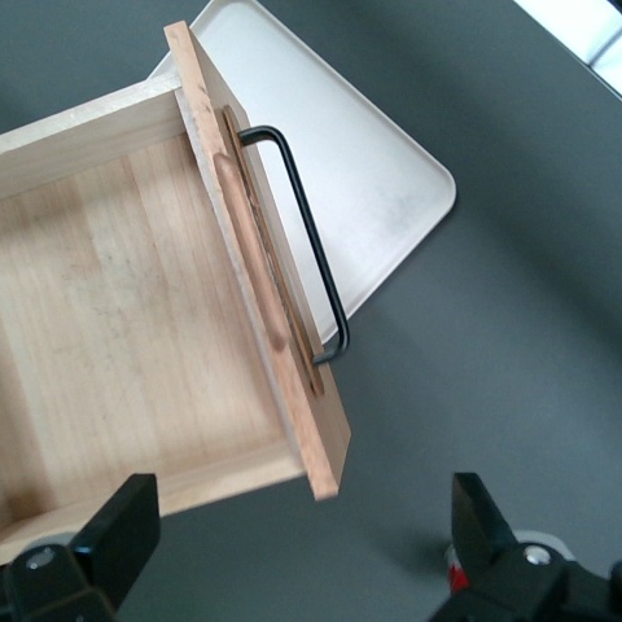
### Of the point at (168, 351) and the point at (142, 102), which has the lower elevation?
point at (168, 351)

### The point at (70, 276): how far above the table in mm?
214

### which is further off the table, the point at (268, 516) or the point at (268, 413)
point at (268, 413)

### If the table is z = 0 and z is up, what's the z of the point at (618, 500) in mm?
0

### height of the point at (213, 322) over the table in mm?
206

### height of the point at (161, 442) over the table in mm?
213

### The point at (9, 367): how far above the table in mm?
225

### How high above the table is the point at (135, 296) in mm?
209

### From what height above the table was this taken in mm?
591

